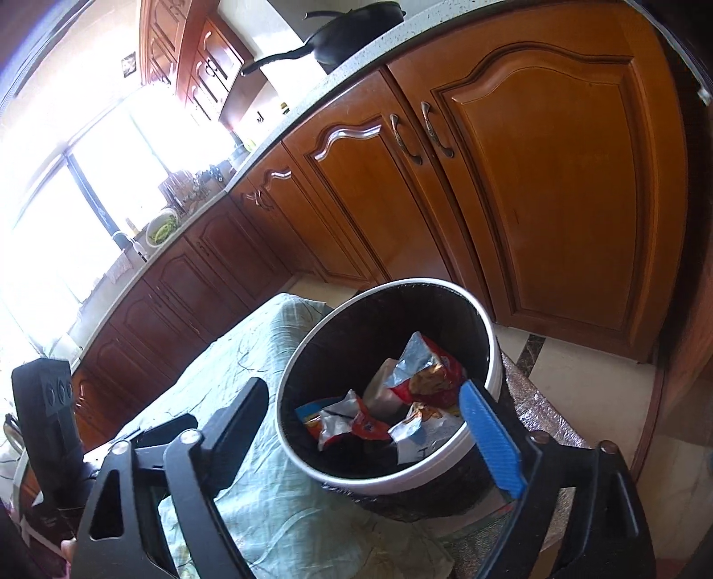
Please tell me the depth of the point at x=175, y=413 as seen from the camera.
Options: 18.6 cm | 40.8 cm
40.8 cm
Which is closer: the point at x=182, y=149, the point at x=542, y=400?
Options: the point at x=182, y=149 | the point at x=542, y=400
the point at x=542, y=400
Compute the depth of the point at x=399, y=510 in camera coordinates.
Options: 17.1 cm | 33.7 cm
17.1 cm
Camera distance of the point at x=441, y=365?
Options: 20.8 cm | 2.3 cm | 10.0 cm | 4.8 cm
20.8 cm
